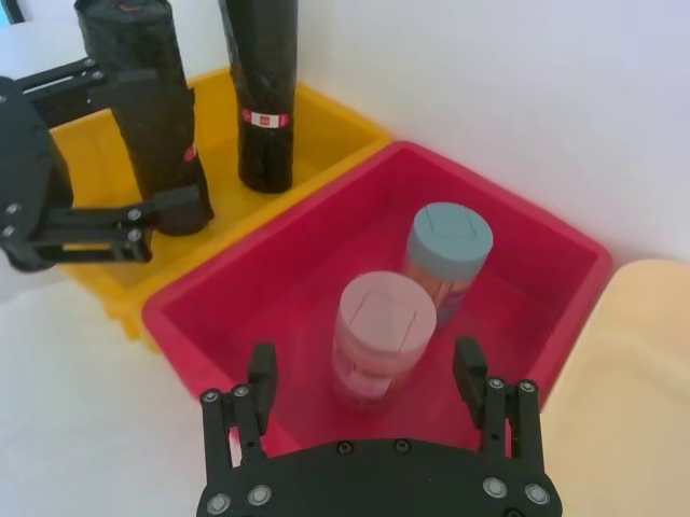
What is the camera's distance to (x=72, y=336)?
0.888 ft

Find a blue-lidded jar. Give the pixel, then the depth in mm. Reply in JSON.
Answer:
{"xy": [451, 242], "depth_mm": 246}

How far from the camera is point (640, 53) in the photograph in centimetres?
23.1

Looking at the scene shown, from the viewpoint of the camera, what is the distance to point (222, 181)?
37.4cm

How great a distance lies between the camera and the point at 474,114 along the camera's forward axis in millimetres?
307

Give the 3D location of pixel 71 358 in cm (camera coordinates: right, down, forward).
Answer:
(-17.2, 6.2, 26.3)

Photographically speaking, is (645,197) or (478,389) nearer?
(478,389)

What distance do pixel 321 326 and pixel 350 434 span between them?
7.3 cm

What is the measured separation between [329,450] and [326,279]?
0.21 metres

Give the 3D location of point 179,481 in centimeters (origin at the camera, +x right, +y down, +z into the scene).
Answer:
(-9.1, 12.1, 22.8)

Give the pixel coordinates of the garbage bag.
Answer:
(141, 109)

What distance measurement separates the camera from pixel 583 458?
25.3 cm

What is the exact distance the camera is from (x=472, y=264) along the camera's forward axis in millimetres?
243

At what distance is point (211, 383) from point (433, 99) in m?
0.25

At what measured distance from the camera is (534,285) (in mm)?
317

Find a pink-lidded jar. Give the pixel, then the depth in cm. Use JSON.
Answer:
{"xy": [384, 323], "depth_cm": 20.3}

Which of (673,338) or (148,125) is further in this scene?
(673,338)

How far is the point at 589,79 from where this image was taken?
253 millimetres

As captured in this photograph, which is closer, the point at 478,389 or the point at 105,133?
the point at 478,389

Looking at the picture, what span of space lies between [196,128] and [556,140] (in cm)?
29.6
